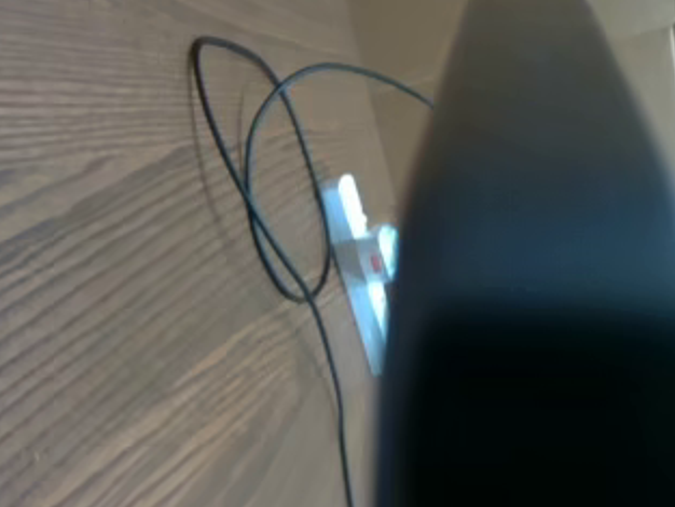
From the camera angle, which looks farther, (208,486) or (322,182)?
(322,182)

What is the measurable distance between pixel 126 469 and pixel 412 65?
78.3 cm

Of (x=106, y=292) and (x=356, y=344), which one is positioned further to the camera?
(x=356, y=344)

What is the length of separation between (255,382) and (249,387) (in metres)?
0.01

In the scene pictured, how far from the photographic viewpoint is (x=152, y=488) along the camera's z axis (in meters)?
0.34

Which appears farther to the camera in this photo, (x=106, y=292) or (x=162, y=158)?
(x=162, y=158)

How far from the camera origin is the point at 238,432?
435 millimetres

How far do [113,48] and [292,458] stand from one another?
0.920 ft

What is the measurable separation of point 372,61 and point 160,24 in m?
0.59

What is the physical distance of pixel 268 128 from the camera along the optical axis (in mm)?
595

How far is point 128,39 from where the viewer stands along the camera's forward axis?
417 mm

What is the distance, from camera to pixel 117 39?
40.8cm

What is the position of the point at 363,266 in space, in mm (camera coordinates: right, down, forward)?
(28, 13, 684)

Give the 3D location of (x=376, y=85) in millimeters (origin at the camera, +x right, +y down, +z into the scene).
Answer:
(59, -239, 1016)

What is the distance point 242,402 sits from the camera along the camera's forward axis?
45.0cm

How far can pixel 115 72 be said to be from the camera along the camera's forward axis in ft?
1.30

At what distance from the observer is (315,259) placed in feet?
2.08
